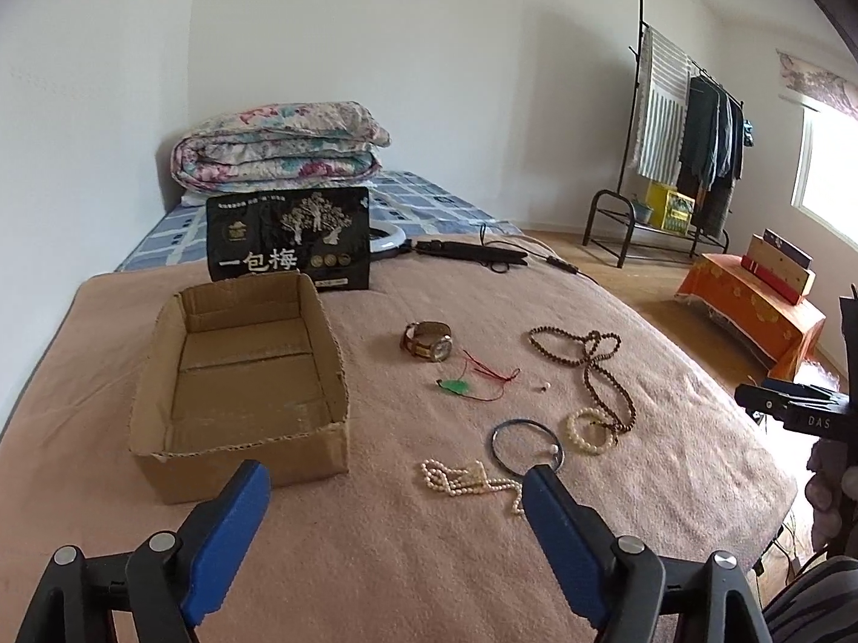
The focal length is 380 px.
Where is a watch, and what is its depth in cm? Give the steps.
Pixel: (429, 341)
Edge pixels: (402, 336), (452, 345)
Size in pixels = sqrt((452 - 402)^2 + (345 - 336)^2) = 51 px
True size: about 5.8 cm
Depth = focal length * true size / size in pixels = 380 * 5.8 / 51 = 43.2 cm
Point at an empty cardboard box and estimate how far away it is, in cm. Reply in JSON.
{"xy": [246, 379], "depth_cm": 36.5}
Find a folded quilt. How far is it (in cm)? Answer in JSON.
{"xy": [279, 146], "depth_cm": 103.9}
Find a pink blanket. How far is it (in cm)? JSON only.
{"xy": [391, 591], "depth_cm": 21.7}
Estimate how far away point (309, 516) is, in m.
0.258
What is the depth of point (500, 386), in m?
0.385
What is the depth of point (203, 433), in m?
0.301
